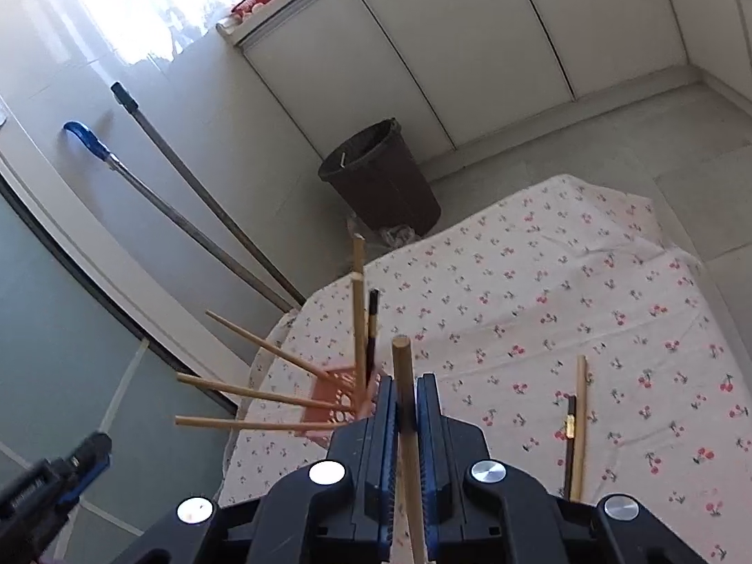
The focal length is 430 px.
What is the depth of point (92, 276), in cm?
46.3
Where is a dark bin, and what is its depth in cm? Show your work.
Position in the image: (374, 171)
Opposite edges: (348, 205), (419, 169)
Size in pixels = sqrt((419 - 348)**2 + (205 - 169)**2) = 80 px
Real size ~ 21.4 cm
Distance = focal length * real size / size in pixels = 430 * 21.4 / 80 = 115.0 cm
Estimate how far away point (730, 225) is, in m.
0.651
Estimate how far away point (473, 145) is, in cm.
127.2
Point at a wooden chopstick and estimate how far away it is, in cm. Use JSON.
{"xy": [298, 401], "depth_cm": 37.0}
